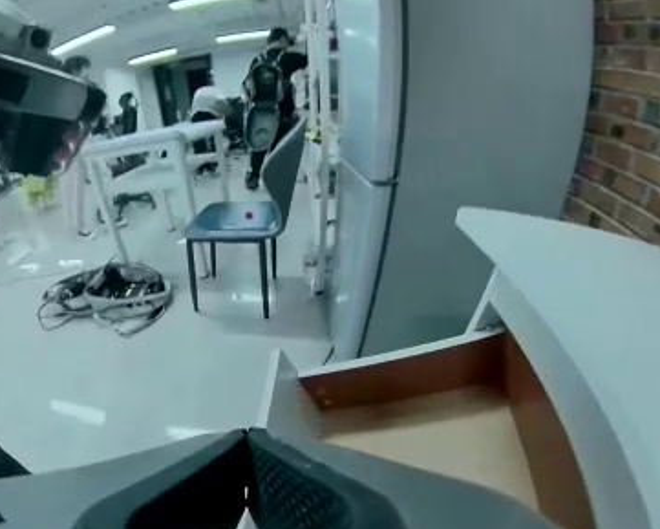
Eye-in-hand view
what is distance of the drawer at (445, 416) to the camera
Measure in cm. 35 cm
Work out how far the point at (425, 264) is from the camera's viewpoint. Measure in cm. 72 cm
Who's farther from the camera here, the point at (211, 227) or the point at (364, 50)? the point at (211, 227)
Depth-wise, which is further back, the point at (247, 392) or the point at (300, 334)? the point at (300, 334)
So how far away from us is the point at (77, 431) in this picture? Measure in cm. 59 cm
What is the distance between the camera and the point at (121, 416)? Measure in cm. 69 cm
Distance from the point at (211, 227) to the drawer at (445, 416)? Measure in cm. 93 cm
